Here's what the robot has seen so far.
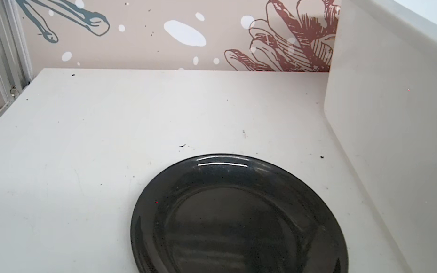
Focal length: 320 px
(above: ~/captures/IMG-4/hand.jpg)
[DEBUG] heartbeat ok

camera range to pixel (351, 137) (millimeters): 324
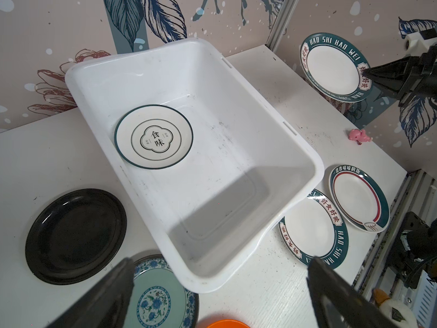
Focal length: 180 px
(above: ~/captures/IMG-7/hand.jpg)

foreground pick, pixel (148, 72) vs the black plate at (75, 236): black plate at (75, 236)
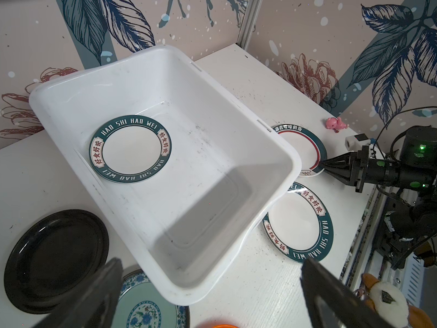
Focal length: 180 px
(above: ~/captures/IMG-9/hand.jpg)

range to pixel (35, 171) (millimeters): 379
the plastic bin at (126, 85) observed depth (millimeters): 425
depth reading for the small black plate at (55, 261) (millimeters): 312
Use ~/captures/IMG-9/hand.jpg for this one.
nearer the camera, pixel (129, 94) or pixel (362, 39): pixel (129, 94)
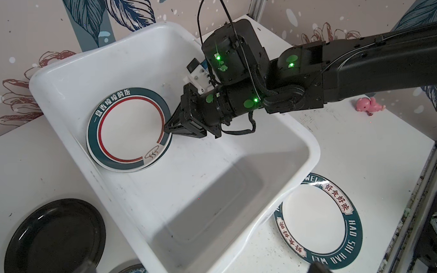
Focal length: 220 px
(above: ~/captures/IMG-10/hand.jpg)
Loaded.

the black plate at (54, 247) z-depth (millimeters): 336
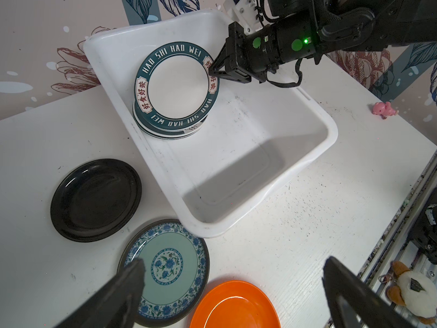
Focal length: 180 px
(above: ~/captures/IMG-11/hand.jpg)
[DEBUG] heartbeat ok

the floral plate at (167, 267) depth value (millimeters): 341
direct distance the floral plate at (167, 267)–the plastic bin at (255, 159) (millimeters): 278
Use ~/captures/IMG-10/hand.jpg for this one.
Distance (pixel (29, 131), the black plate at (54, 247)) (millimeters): 257
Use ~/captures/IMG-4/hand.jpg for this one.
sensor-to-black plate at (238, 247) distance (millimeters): 242
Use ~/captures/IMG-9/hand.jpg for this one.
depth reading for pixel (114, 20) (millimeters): 419
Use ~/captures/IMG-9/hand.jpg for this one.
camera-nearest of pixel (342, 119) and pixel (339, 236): pixel (339, 236)
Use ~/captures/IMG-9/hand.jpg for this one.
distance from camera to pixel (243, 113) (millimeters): 391
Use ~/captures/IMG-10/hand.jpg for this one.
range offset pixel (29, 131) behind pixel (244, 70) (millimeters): 136
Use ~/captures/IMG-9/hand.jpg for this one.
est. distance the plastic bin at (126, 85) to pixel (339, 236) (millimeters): 619
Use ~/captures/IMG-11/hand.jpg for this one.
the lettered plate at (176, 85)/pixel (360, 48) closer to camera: pixel (360, 48)
